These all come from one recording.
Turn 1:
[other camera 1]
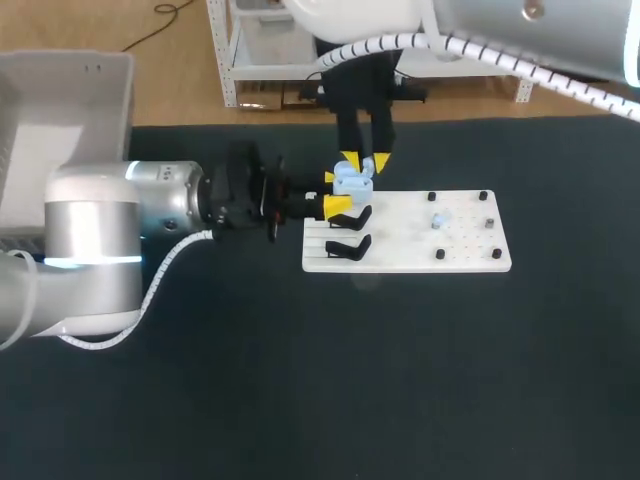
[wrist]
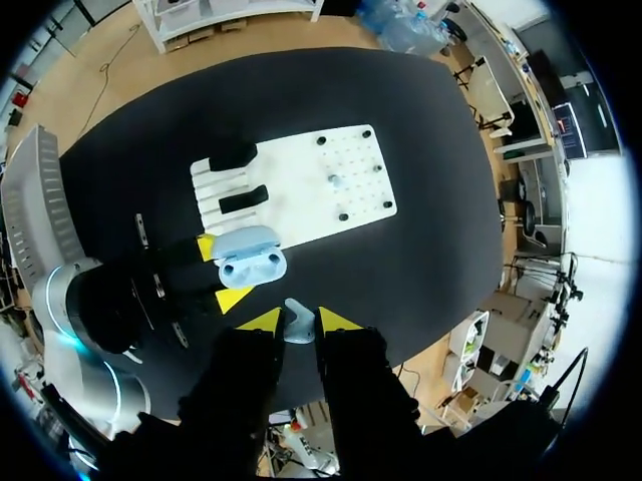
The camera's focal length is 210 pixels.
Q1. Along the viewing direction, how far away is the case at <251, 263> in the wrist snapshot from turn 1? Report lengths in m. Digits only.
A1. 0.143

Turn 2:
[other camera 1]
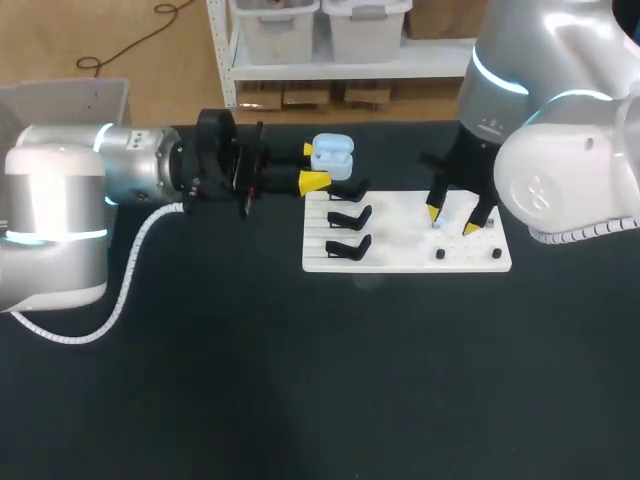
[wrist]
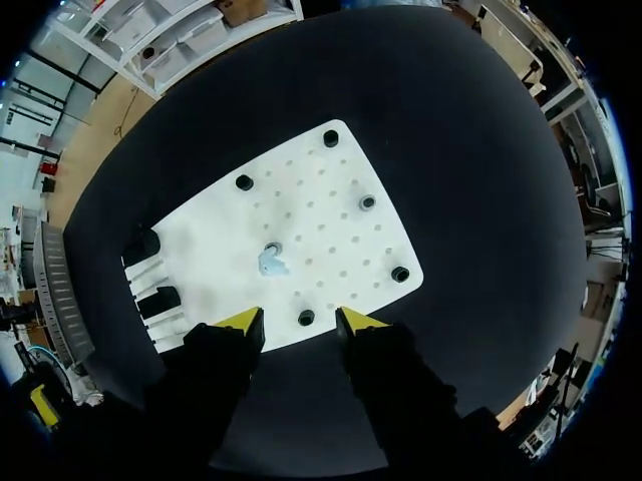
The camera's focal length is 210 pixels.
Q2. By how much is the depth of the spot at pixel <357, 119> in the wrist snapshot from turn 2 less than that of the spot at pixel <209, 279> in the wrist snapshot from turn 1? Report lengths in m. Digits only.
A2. 0.116

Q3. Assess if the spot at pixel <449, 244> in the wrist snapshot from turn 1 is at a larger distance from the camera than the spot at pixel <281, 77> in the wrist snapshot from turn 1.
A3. Yes.

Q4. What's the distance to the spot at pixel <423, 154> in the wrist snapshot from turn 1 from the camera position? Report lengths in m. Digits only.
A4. 0.346

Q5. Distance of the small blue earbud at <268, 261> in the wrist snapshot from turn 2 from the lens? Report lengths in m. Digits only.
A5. 0.138

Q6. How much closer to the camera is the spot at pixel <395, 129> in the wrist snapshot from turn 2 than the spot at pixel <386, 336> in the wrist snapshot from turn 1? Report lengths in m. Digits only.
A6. 0.188

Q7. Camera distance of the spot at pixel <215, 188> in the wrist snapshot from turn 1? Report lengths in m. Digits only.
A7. 0.275

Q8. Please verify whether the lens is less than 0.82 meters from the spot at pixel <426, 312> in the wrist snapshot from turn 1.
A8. Yes.

